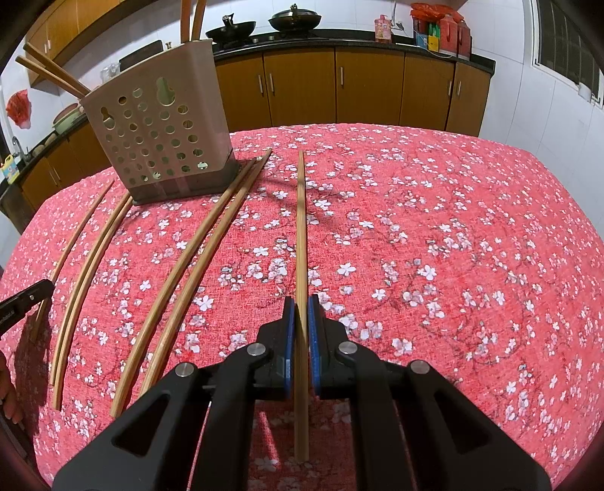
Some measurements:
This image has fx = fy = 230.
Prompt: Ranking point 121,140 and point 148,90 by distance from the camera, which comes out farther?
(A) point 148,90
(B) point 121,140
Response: (B)

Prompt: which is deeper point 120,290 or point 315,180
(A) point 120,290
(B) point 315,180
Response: (B)

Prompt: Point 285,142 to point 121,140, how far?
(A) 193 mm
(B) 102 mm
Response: (A)

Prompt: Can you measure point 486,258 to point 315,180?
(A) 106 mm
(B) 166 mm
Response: (B)

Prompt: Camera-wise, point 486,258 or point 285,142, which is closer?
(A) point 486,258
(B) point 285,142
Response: (A)

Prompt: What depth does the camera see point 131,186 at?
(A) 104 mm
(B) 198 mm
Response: (B)

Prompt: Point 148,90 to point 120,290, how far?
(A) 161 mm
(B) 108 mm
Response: (A)

